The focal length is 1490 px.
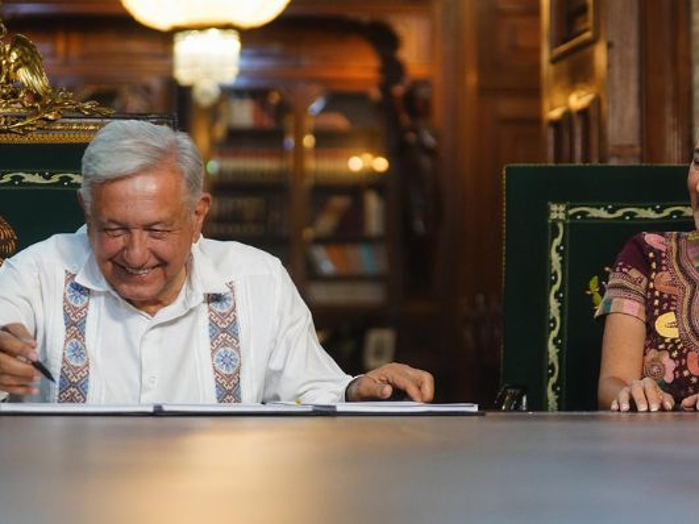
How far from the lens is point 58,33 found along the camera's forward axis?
7640mm

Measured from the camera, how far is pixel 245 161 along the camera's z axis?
7.97 metres

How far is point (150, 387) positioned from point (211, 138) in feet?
18.3

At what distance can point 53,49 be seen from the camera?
300 inches

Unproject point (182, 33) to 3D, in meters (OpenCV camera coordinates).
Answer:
(-0.64, -0.88, 5.75)

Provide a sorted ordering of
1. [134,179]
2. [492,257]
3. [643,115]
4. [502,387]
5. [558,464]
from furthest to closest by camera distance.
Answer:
[492,257] > [643,115] > [502,387] > [134,179] > [558,464]

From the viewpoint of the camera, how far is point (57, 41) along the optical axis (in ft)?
25.1

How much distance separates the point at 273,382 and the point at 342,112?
5.48m

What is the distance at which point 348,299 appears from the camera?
783cm

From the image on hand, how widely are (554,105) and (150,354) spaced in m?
2.59

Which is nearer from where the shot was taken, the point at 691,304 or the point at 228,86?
the point at 691,304

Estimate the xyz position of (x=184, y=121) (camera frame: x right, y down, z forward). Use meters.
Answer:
(-0.86, -0.73, 7.81)

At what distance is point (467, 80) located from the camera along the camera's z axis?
729 centimetres

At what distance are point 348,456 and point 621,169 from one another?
6.41ft

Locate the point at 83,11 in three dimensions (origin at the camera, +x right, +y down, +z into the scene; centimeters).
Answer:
(-132, -125, 747)

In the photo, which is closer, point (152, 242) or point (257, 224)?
point (152, 242)

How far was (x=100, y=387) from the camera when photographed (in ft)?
7.93

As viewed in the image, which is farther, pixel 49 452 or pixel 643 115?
pixel 643 115

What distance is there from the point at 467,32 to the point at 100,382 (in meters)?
5.15

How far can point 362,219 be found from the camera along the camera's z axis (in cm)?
795

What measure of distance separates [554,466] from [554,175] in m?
1.96

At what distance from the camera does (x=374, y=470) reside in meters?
1.22

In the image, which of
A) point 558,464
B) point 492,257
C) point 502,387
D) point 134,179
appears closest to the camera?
point 558,464
